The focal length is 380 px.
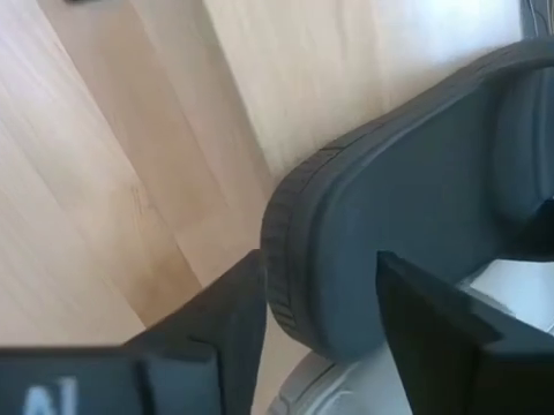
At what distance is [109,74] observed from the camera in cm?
22.8

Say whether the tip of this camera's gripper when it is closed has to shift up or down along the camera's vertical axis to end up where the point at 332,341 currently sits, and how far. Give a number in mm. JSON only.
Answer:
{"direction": "down", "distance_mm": 25}

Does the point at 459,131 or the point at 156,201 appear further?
the point at 156,201

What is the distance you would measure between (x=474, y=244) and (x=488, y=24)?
4.57 inches

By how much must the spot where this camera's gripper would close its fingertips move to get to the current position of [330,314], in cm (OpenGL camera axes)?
(0.1, -1.5, -0.8)

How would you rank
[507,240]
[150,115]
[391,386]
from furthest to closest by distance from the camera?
[150,115] > [507,240] > [391,386]

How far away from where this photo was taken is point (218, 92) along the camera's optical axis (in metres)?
0.27

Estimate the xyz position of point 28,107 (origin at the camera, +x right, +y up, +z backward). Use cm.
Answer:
(-13.6, 5.4, -20.9)

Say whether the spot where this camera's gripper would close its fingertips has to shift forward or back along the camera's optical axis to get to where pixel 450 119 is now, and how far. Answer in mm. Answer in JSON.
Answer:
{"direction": "forward", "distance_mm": 33}

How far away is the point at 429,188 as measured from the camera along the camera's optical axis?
14.2 cm

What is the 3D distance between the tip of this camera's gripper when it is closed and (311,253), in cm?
0.8

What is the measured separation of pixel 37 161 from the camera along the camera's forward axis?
0.703ft

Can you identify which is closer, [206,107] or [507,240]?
[507,240]

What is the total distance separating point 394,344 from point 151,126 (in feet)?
0.69

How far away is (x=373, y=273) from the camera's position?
128 mm

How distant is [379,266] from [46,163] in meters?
0.20

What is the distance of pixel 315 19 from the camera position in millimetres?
127

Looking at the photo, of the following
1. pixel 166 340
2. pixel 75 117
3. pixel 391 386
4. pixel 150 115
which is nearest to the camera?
pixel 166 340

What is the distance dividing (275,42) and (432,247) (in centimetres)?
9.8

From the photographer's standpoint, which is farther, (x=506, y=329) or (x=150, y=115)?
(x=150, y=115)

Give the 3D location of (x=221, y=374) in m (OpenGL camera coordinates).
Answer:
(-0.008, -0.025, -0.056)

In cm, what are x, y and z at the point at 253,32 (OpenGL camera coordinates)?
(-0.7, 5.4, -11.6)

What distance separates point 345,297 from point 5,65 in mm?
211

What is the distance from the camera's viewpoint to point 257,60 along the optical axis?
4.65 inches

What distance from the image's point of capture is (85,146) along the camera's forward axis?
22.7 centimetres

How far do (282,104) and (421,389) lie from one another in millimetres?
92

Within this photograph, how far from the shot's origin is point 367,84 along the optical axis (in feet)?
0.47
